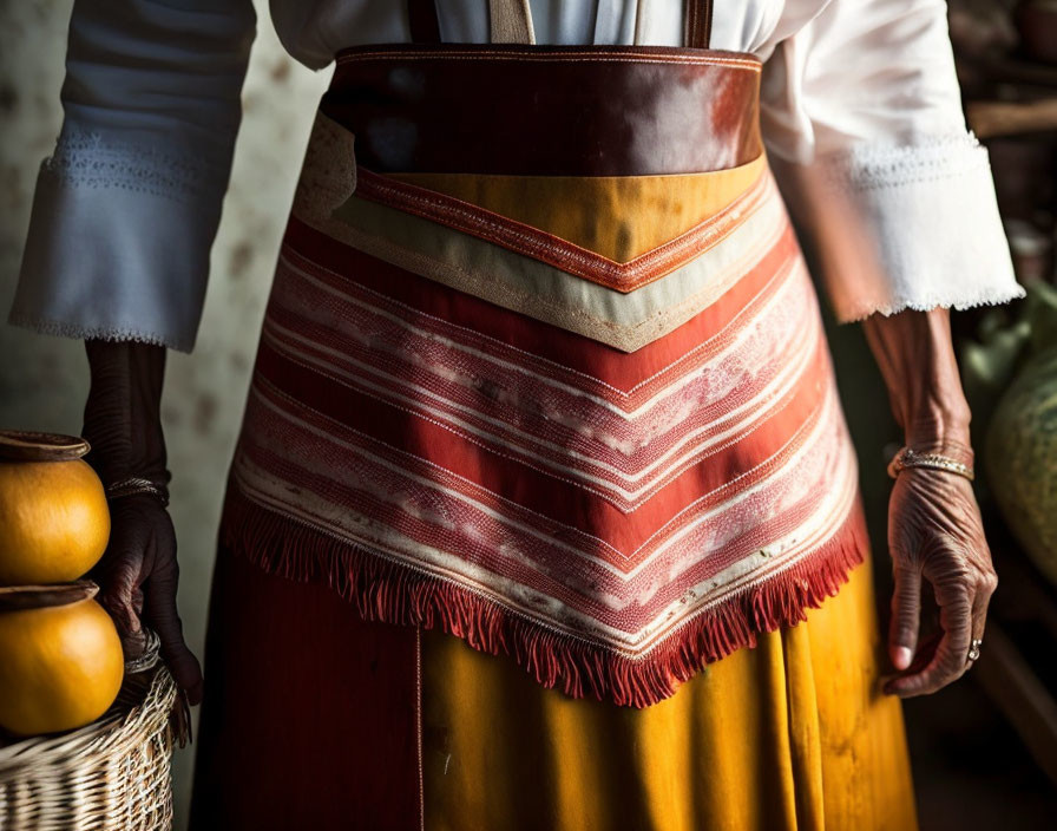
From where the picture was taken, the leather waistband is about 110 cm away.
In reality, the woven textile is 44 cm wide.
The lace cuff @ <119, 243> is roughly 15 cm across.
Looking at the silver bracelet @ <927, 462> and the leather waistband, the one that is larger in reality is the leather waistband.
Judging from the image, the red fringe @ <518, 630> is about 40 cm long.
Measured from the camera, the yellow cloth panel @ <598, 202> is 111 cm away.
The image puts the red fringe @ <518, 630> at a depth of 111 cm.
